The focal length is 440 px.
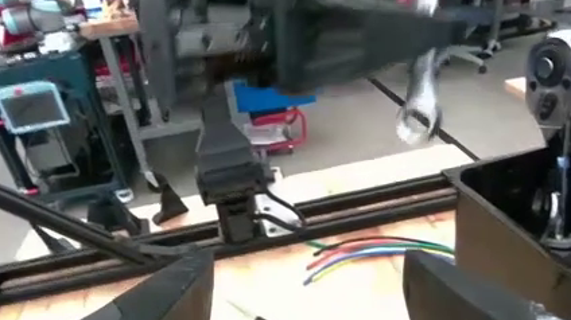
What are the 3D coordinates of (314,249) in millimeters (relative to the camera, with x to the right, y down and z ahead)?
(39, 124, 594)

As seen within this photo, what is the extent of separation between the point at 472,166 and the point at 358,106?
3072mm

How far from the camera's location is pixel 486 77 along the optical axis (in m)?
3.465

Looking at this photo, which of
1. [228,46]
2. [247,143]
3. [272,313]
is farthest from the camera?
[247,143]

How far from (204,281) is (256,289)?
1.536 feet

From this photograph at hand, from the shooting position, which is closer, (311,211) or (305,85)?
(305,85)

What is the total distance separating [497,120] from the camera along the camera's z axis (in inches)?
109.80

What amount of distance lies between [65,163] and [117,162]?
1.083 ft

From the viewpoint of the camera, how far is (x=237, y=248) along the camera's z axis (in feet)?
1.955

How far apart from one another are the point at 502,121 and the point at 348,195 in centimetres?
247.9

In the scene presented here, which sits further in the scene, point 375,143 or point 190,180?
point 375,143

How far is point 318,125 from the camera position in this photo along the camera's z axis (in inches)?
120.29

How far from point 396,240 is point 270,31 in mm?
444

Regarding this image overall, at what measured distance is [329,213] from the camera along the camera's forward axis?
646 millimetres

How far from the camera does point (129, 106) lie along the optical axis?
2.348 meters

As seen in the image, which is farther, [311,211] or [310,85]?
[311,211]

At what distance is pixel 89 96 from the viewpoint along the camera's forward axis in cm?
223.8

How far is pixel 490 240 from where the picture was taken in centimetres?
22.0

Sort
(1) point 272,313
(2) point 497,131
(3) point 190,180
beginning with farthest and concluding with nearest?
(2) point 497,131 → (3) point 190,180 → (1) point 272,313

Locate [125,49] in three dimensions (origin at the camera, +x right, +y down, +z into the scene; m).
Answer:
(-0.953, -0.659, 2.596)

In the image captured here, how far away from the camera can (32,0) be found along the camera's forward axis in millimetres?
2078

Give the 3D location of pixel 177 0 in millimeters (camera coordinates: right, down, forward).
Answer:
(-43, -63, 175)

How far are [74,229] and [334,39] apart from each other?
0.465 meters
